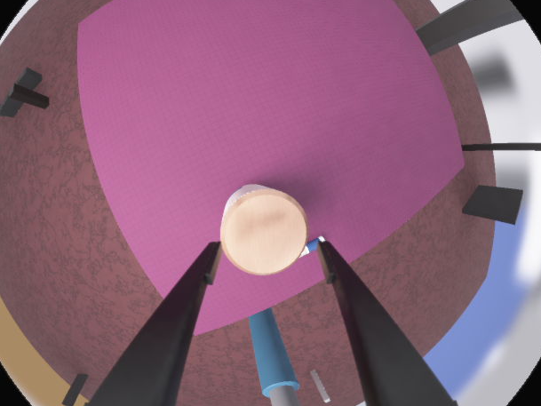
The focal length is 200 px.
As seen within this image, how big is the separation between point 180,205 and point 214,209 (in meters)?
0.046

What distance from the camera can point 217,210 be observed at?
0.250 m

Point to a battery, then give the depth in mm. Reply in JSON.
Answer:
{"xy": [312, 245], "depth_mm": 269}

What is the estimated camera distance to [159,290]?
247mm

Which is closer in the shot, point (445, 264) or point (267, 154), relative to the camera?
point (267, 154)

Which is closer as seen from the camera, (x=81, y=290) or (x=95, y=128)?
(x=95, y=128)

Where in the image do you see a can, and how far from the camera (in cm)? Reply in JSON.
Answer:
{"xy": [263, 230], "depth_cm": 15.1}

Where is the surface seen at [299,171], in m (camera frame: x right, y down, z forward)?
(0.040, -0.044, 0.265)

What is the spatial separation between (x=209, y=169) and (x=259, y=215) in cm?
12.8

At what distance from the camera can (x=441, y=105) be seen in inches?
12.45

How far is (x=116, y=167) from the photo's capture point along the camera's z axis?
0.698 ft

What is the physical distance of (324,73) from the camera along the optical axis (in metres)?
0.252

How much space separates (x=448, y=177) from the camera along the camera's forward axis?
34.3cm

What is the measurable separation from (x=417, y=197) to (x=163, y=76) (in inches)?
19.50

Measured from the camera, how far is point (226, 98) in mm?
232

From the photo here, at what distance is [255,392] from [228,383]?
0.370m

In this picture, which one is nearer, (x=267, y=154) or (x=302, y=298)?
(x=267, y=154)

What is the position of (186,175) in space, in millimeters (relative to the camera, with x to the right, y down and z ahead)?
(-110, -36, 236)

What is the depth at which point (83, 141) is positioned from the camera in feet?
2.743
